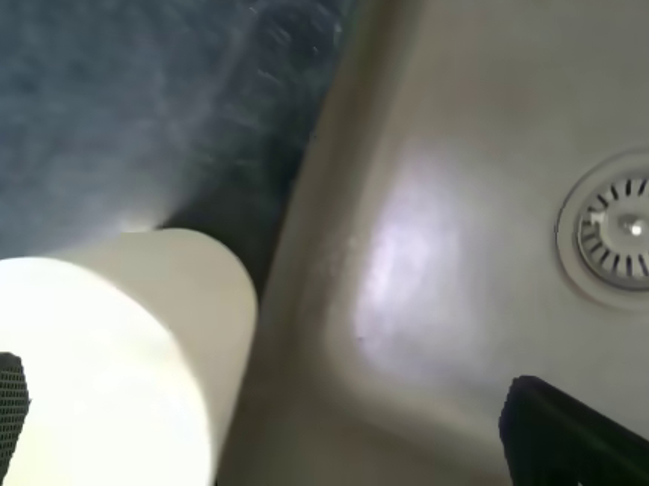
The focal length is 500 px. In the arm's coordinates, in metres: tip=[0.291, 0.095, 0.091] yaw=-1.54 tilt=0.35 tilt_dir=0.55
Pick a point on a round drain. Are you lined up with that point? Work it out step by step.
Round drain: pixel (637, 227)
Where the gripper would land: (307, 261)
Gap right in the picture ≈ 0.107 m
Gap up in the picture ≈ 0.019 m
Picture right, in the arm's axes = (cos(yaw), sin(yaw)) = (cos(-1.54), sin(-1.54)) = (0.031, -1.000)
Picture up, in the arm's axes = (-sin(yaw), cos(yaw)) = (1.000, 0.031)
Move = gap right × picture right + gap up × picture up = 0.107 × (0.031, -1.000) + 0.019 × (1.000, 0.031) = (0.022, -0.106) m
Goal = tip + move = (0.291, 0.095) + (0.022, -0.106) = (0.313, -0.011) m
Length of the move = √(0.022² + (-0.106)²) = 0.108 m
Lined up (within 0.02 m)? 0.108 ≥ 0.02, so no
